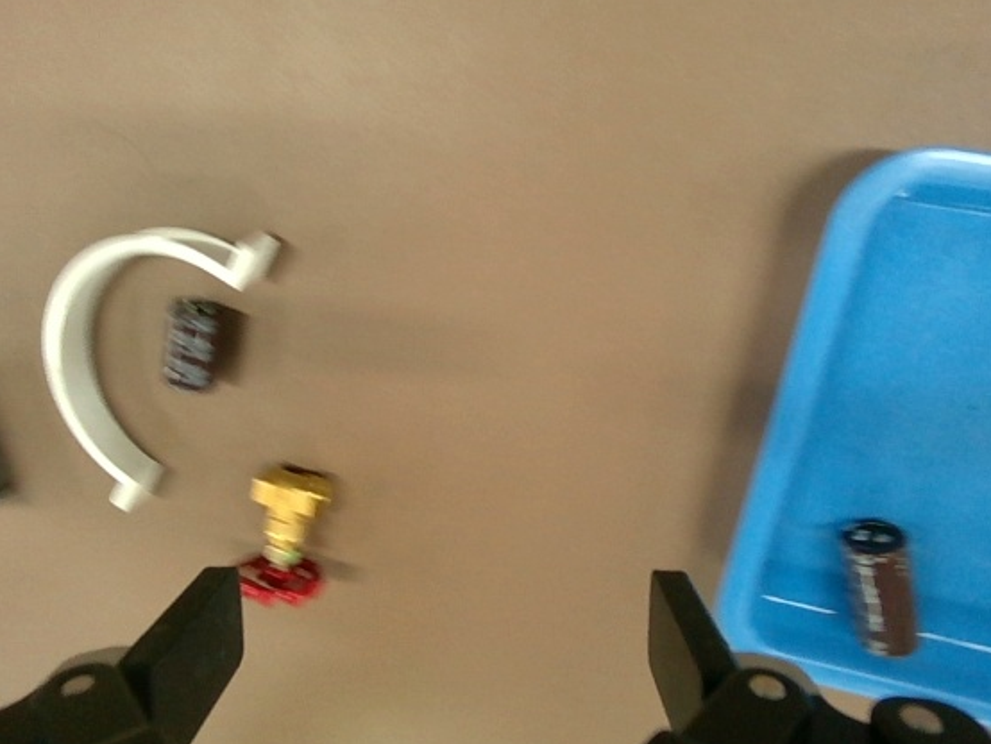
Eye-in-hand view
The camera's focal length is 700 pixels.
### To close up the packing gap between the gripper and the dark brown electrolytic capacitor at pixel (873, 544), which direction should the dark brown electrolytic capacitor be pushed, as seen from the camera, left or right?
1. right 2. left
2. left

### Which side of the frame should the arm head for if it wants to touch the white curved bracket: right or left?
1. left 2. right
1. left

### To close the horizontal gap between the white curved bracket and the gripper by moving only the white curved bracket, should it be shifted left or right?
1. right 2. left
1. right

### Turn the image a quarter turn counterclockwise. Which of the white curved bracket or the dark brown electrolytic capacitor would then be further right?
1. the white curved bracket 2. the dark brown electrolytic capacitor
2. the dark brown electrolytic capacitor

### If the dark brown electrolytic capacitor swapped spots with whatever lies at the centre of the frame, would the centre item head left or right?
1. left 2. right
2. right

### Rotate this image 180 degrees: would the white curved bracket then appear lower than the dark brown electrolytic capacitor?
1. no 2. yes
2. yes

